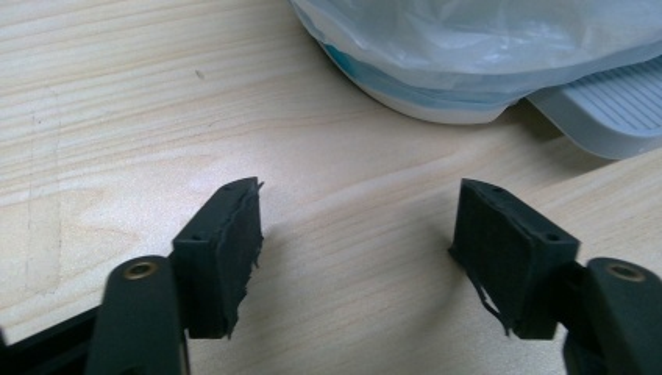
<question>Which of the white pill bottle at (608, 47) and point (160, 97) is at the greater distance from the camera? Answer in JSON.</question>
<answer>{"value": null}</answer>
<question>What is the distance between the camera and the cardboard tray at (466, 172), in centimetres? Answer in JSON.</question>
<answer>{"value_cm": null}</answer>
<question>Locate the bag-lined bin and estimate the distance from the camera (centimetres). Answer in JSON.</question>
<answer>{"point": [486, 53], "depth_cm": 8.6}</answer>
